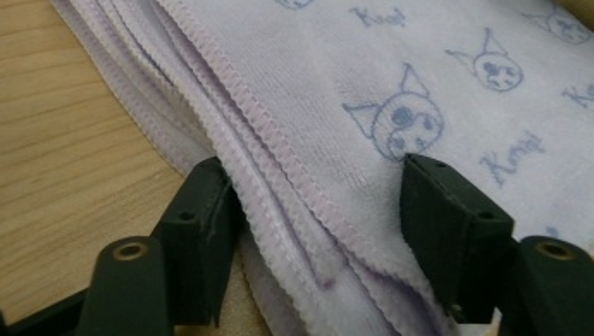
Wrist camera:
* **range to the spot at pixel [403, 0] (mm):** 138
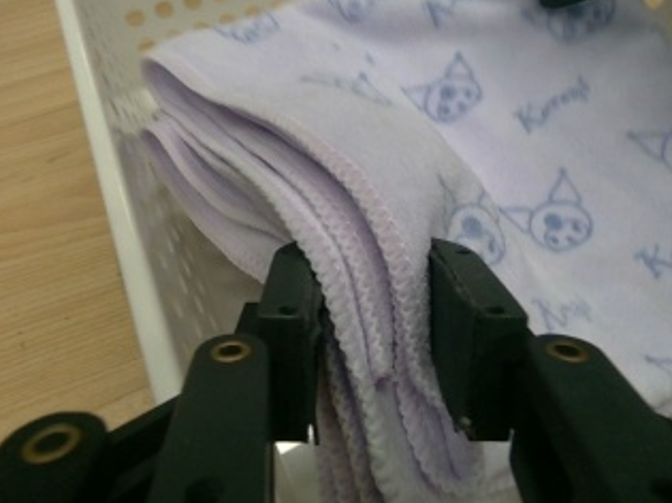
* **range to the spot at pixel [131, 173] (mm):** 136
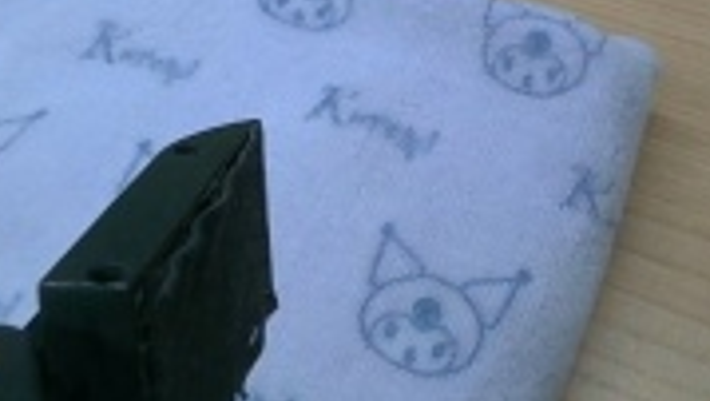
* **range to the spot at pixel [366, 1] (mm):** 183
